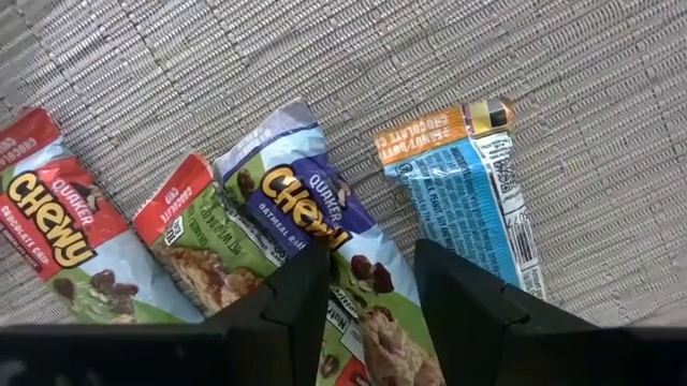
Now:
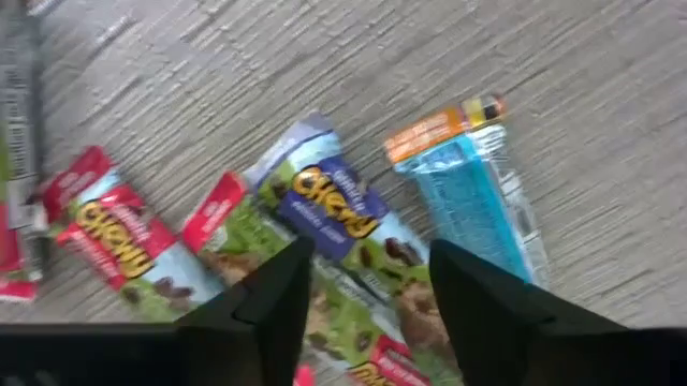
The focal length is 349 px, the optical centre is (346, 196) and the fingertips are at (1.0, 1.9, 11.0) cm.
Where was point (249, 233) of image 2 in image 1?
[211, 227]
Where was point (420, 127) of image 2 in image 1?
[417, 126]
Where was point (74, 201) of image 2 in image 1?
[8, 170]
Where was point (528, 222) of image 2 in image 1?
[529, 247]
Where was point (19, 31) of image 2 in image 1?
out of view
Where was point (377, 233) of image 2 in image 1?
[346, 248]
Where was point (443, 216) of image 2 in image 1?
[434, 230]
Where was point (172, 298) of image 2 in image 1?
[112, 296]
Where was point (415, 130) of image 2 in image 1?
[412, 130]
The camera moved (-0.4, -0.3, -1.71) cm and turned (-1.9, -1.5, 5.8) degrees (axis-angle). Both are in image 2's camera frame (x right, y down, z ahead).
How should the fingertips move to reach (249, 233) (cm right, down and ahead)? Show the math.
Match in image 1: (211, 227)
Lens distortion: small
Without the rotation = (211, 227) rotated by (1.9, 1.5, -5.8) degrees = (225, 228)
Parallax in x = 225 - 249 = -24 px
Pixels from centre = 225 - 346 = -121 px
Depth = (focal length * move right - pixels from centre * move ahead) / parallax = (349 * (-0.4) - (-121) * (-1.71)) / (-24) = (-139.6 - 206.91) / (-24) = -346.51 / (-24) = 14.4 cm
Right of the camera = (x - centre x) * depth / focal length = (249 - 346) * 14.4 / 349 = -4.0 cm
Down from the camera = (y - centre y) * depth / focal length = (233 - 196) * 14.4 / 349 = 1.5 cm
Offset = (right, down, depth) - fingertips = (-4.0, 1.5, 14.4) - (1.0, 1.9, 11.0) = (-5.0, -0.4, 3.4) cm
If I closed now, would that point be between the fingertips? no
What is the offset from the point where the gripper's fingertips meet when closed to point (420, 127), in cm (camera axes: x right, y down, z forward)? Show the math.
Match in image 1: (417, 126)
Lens distortion: small
Without the rotation = (417, 126) rotated by (1.9, 1.5, -5.8) degrees = (419, 106)
Parallax in y = 106 - 127 = -21 px
Pixels from centre = 106 - 196 = -90 px
Depth = (focal length * move down - pixels from centre * move ahead) / parallax = (349 * (-0.3) - (-90) * (-1.71)) / (-21) = (-104.7 - 153.9) / (-21) = -258.6 / (-21) = 12.3 cm
Right of the camera = (x - centre x) * depth / focal length = (420 - 346) * 12.3 / 349 = 2.6 cm
Down from the camera = (y - centre y) * depth / focal length = (127 - 196) * 12.3 / 349 = -2.4 cm
Offset = (right, down, depth) - fingertips = (2.6, -2.4, 12.3) - (1.0, 1.9, 11.0) = (1.6, -4.3, 1.3) cm
If I closed now, would that point be between the fingertips? no
